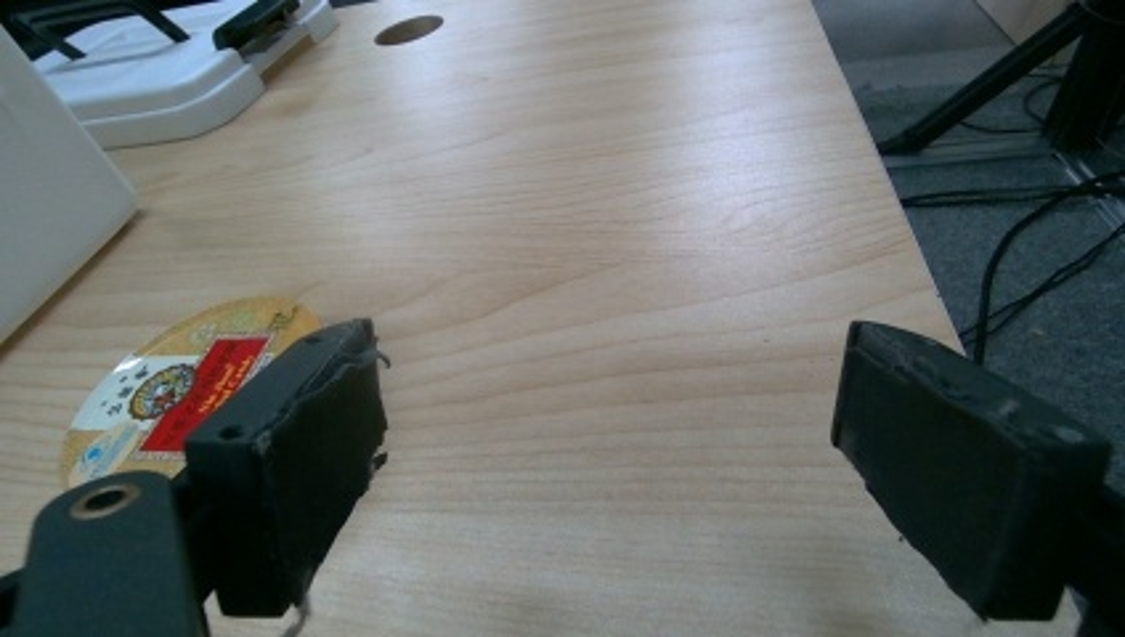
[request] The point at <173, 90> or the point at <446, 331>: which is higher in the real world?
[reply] point at <173, 90>
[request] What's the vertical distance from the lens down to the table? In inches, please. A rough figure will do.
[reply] 5
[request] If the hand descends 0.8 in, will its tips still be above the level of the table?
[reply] yes
